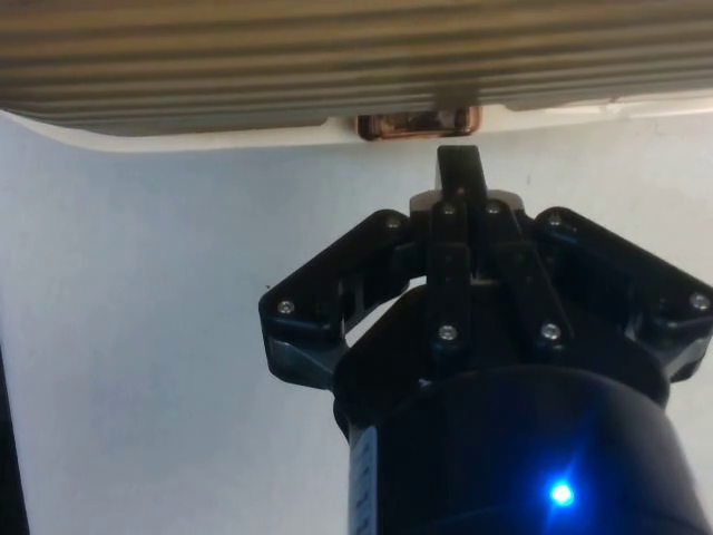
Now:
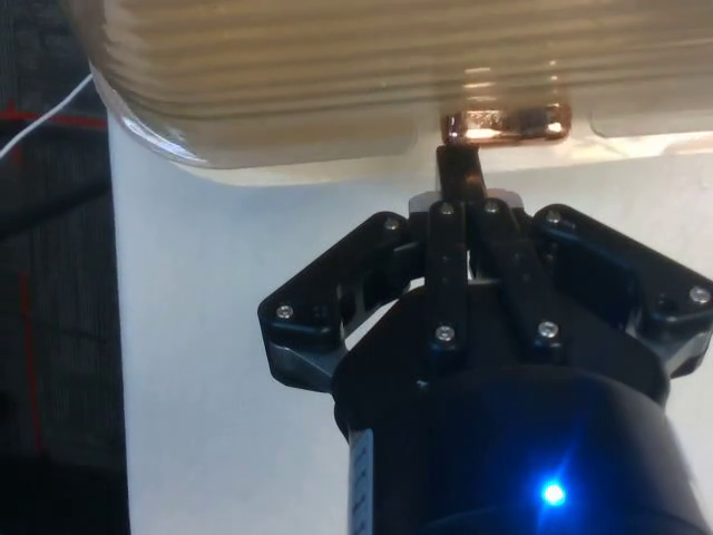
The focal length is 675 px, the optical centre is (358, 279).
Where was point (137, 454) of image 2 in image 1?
[25, 434]
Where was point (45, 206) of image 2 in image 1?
out of view
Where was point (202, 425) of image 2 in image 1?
[97, 402]
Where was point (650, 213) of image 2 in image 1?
[595, 161]
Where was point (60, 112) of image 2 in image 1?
out of view
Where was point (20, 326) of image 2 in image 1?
out of view
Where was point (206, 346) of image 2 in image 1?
[96, 315]
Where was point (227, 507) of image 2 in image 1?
[133, 488]
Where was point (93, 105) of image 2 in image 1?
out of view
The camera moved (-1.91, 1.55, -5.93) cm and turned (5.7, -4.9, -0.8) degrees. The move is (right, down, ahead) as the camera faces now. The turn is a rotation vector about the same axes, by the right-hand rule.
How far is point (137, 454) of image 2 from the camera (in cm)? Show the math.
Same point in image 1: (25, 434)
Lens distortion: small
Without the rotation = (25, 434) rotated by (-5.7, 4.9, 0.8) degrees = (84, 495)
Disparity in x = 84 - 137 = -53 px
Pixels from centre = 84 - 358 = -274 px
Depth = (focal length * move right - pixels from centre * move ahead) / disparity = (675 * (-1.91) - (-274) * (-5.93)) / (-53) = (-1289.25 - 1624.82) / (-53) = -2914.07 / (-53) = 55.0 cm
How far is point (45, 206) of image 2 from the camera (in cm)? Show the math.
Same point in image 1: out of view, so can't triangulate
Estimated depth ~ 80.5 cm
